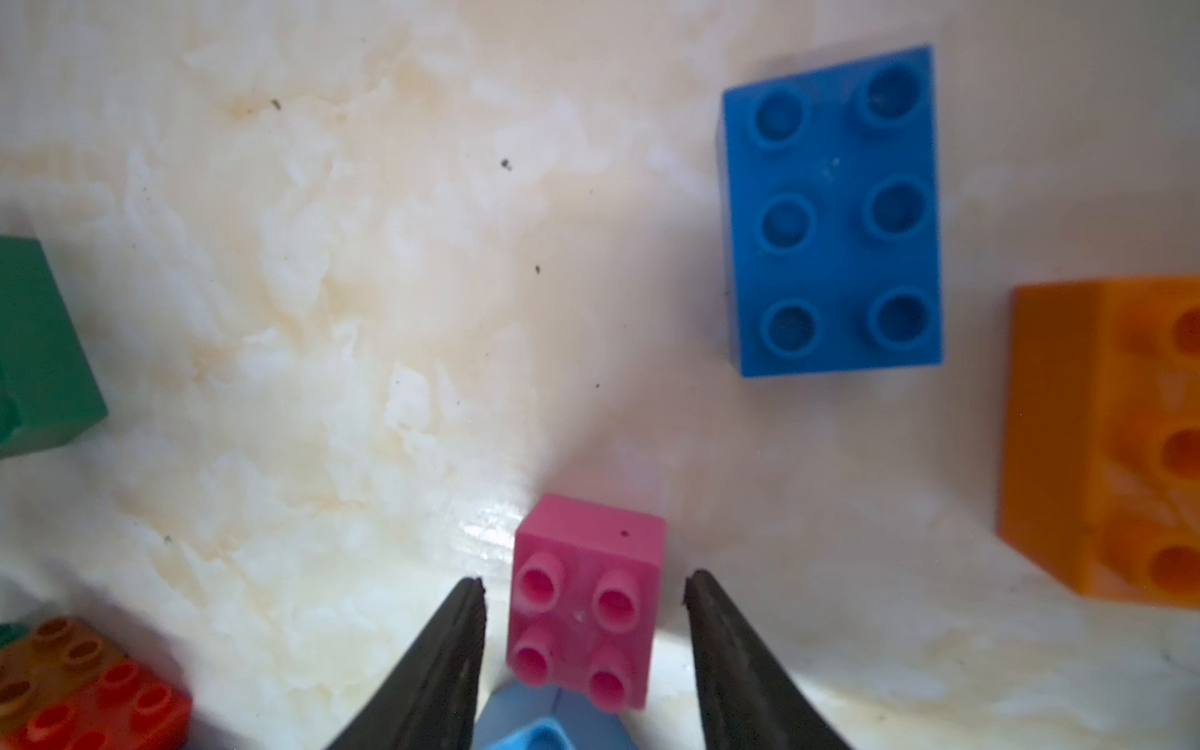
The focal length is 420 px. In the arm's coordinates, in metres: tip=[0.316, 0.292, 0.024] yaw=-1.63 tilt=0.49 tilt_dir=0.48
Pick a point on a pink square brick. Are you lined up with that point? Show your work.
Pink square brick: at (588, 604)
Spot straight below the gripper: (589, 603)
Error right in the picture ≈ 0.001 m
Error up in the picture ≈ 0.003 m
Picture right, in the arm's axes = (cos(yaw), sin(yaw)) = (cos(-1.63), sin(-1.63)) = (-0.059, -0.998)
Picture up, in the arm's axes = (-sin(yaw), cos(yaw)) = (0.998, -0.059)
Move = error right × picture right + error up × picture up = 0.001 × (-0.059, -0.998) + 0.003 × (0.998, -0.059) = (0.003, -0.001) m
Target = tip + move = (0.316, 0.292) + (0.003, -0.001) = (0.319, 0.291) m
Distance to move = √(0.003² + (-0.001)²) = 0.003 m
Lined up (within 0.02 m)? 0.003 < 0.02, so yes
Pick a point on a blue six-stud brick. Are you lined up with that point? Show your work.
Blue six-stud brick: at (832, 215)
Spot straight below the gripper: (589, 603)
Error right in the picture ≈ 0.045 m
Error up in the picture ≈ 0.076 m
Picture right, in the arm's axes = (cos(yaw), sin(yaw)) = (cos(-1.63), sin(-1.63)) = (-0.059, -0.998)
Picture up, in the arm's axes = (-sin(yaw), cos(yaw)) = (0.998, -0.059)
Move = error right × picture right + error up × picture up = 0.045 × (-0.059, -0.998) + 0.076 × (0.998, -0.059) = (0.073, -0.049) m
Target = tip + move = (0.316, 0.292) + (0.073, -0.049) = (0.389, 0.243) m
Distance to move = √(0.073² + (-0.049)²) = 0.088 m
Lined up (within 0.02 m)? 0.088 ≥ 0.02, so no
